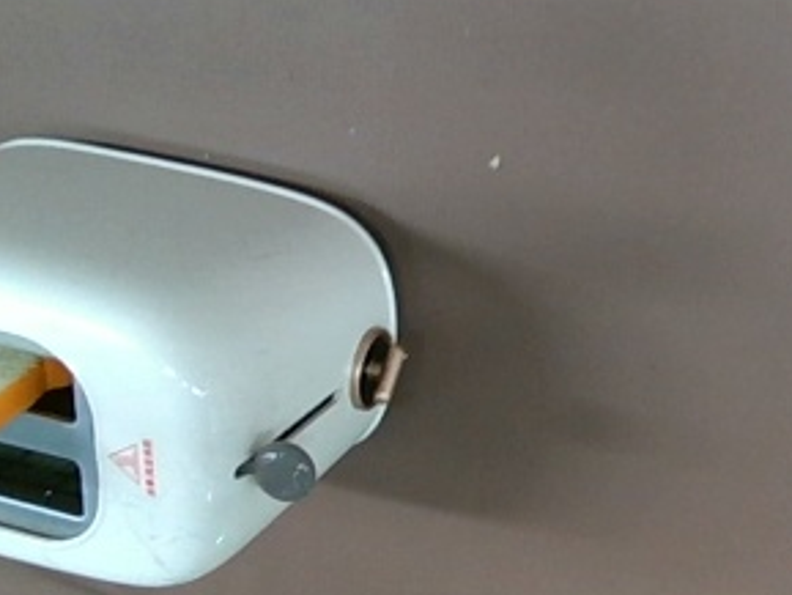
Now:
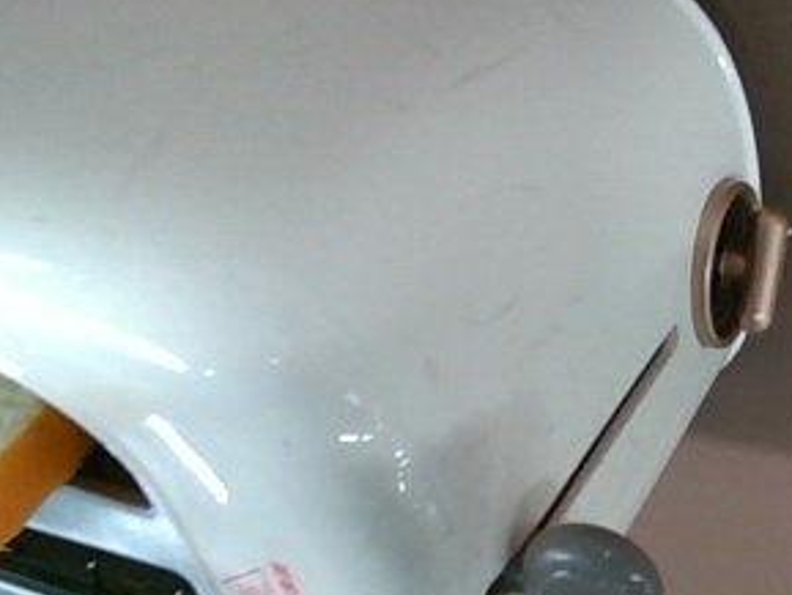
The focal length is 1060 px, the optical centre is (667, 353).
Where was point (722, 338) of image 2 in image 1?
[364, 405]
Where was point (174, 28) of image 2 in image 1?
[113, 212]
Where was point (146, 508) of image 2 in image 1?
[72, 420]
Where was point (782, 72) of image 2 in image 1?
[415, 281]
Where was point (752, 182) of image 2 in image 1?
[390, 331]
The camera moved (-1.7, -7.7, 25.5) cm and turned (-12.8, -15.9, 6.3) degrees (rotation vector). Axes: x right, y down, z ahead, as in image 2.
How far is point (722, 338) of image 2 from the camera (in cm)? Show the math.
In image 1: (364, 405)
Lens distortion: small
Corrected for the turn = (364, 405) rotated by (12.8, 15.9, -6.3) degrees = (659, 184)
Shift in y = 184 - 338 = -154 px
Pixels from centre = 184 - 353 = -169 px
Depth = (focal length · move down - pixels from centre · move ahead) / shift = (1060 · (-7.7) - (-169) · 25.5) / (-154) = (-8162 - (-4309.5)) / (-154) = -3852.5 / (-154) = 25.0 cm
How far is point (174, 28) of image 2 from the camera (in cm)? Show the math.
In image 1: (113, 212)
Lens distortion: small
Corrected for the turn = (113, 212) rotated by (12.8, 15.9, -6.3) degrees = (408, 30)
Shift in x = 408 - 174 = 234 px
Pixels from centre = 408 - 667 = -259 px
Depth = (focal length · move right - pixels from centre · move ahead) / shift = (1060 · (-1.7) - (-259) · 25.5) / 234 = (-1802 - (-6604.5)) / 234 = 4802.5 / 234 = 20.5 cm
